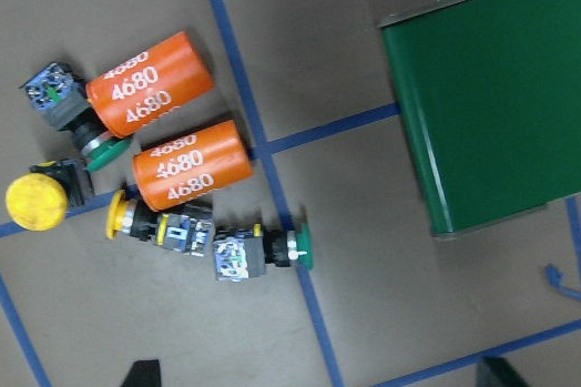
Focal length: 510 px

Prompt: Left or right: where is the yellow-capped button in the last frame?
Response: Left.

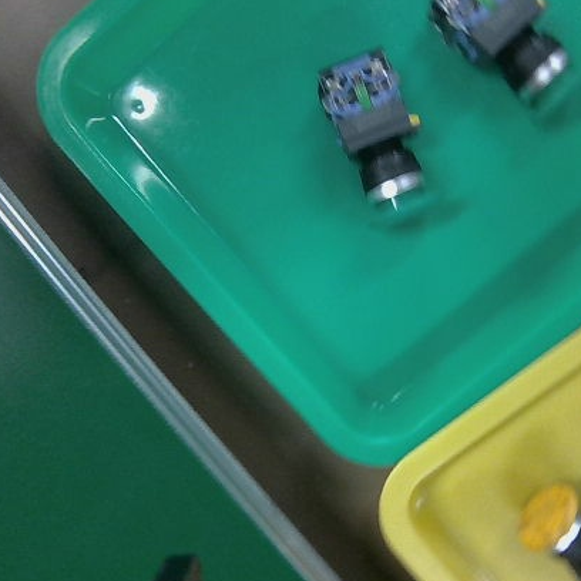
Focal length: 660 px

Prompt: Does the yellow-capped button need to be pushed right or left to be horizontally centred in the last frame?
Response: Left.

